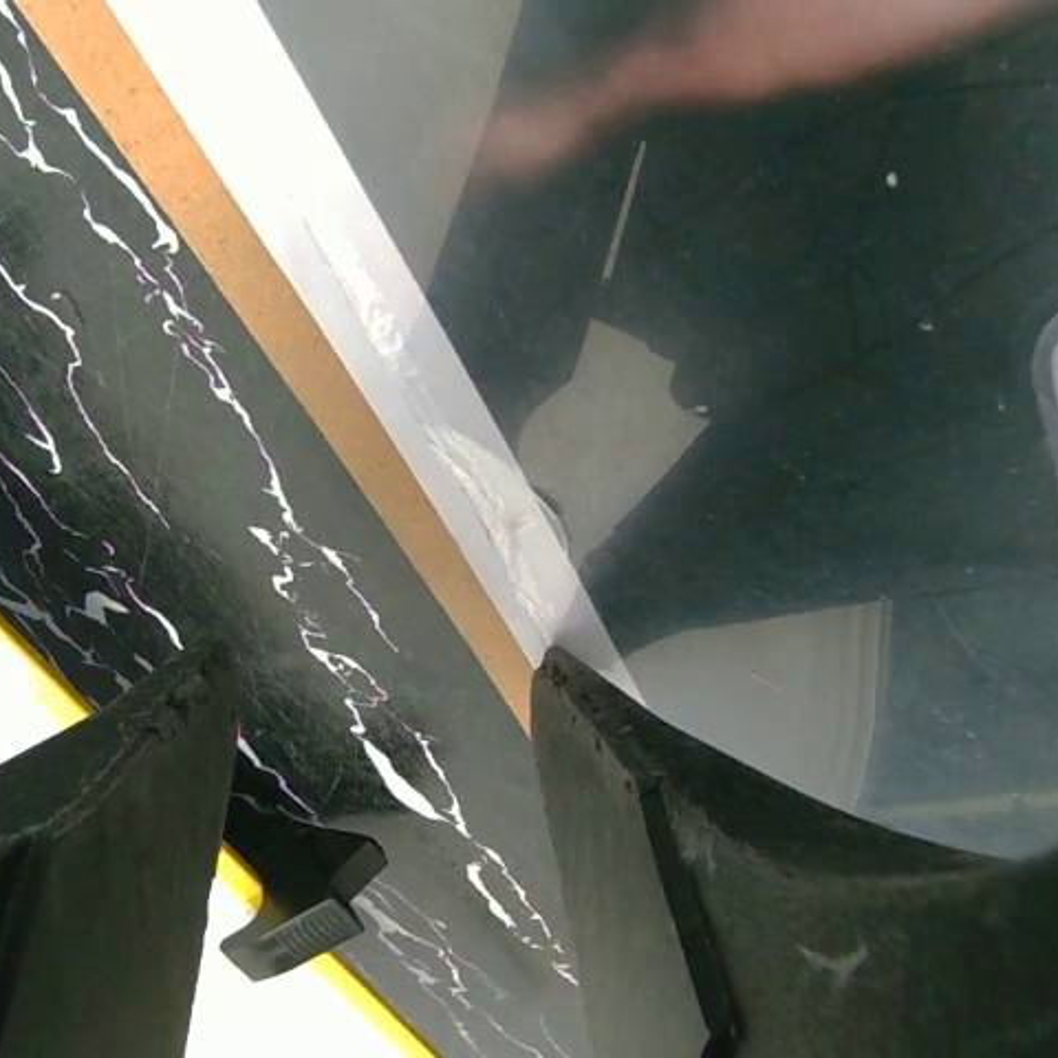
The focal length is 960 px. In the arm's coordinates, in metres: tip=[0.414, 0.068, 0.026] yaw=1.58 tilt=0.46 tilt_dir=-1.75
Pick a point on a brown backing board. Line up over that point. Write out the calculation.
Brown backing board: at (232, 243)
Going straight down, the gripper lands at: (415, 600)
Gap right in the picture ≈ -0.024 m
Gap up in the picture ≈ 0.059 m
Picture right, in the arm's axes = (cos(yaw), sin(yaw)) = (cos(1.58), sin(1.58)) = (-0.009, 1.000)
Picture up, in the arm's axes = (-sin(yaw), cos(yaw)) = (-1.000, -0.009)
Move = gap right × picture right + gap up × picture up = -0.024 × (-0.009, 1.000) + 0.059 × (-1.000, -0.009) = (-0.059, -0.025) m
Target = tip + move = (0.414, 0.068) + (-0.059, -0.025) = (0.355, 0.043) m
Distance to move = √((-0.059)² + (-0.025)²) = 0.064 m
Already lined up (within 0.02 m)? 0.064 ≥ 0.02, so no
